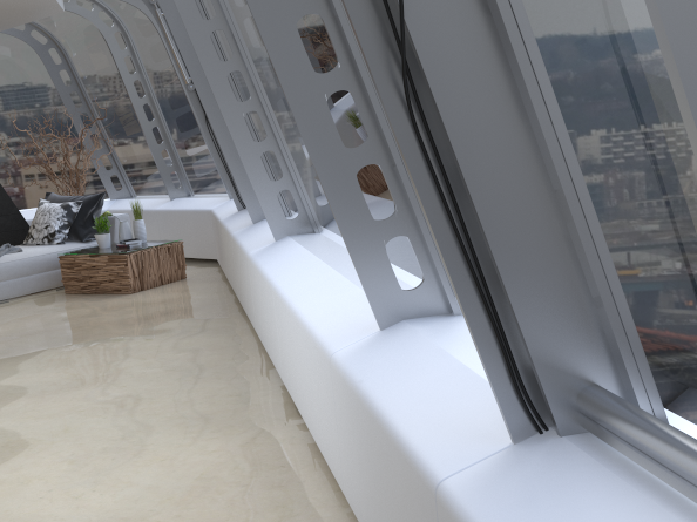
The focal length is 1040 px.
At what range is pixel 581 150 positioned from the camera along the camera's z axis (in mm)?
2221

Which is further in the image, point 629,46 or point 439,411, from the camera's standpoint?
point 439,411

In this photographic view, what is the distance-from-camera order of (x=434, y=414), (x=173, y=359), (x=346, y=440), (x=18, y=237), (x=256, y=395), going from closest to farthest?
(x=434, y=414) < (x=346, y=440) < (x=256, y=395) < (x=173, y=359) < (x=18, y=237)

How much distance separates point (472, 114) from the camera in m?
2.34

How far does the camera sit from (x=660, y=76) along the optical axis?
1765 mm

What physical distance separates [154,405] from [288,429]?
1.11 metres

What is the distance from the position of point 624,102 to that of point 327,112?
2072 mm

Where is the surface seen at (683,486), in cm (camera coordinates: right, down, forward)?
(65, 44, 202)

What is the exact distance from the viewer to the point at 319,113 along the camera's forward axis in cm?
390

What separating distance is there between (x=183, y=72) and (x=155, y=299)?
2.20 m

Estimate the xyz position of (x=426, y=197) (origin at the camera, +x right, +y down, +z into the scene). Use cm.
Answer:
(18, -15, 243)

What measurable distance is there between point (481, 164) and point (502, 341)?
1.46 ft

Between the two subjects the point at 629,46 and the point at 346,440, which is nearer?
the point at 629,46

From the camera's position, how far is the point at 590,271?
7.84 ft

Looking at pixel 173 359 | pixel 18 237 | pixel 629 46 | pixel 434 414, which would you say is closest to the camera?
pixel 629 46

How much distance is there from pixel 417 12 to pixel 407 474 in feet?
4.10

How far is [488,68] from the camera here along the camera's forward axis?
7.67 ft

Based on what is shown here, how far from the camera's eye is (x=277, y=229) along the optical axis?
744cm

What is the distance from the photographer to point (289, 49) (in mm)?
3849

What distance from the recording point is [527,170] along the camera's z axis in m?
2.38

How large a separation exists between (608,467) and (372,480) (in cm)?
129

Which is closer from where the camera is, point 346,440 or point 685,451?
point 685,451

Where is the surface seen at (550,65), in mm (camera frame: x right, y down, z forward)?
(423, -408, 2191)
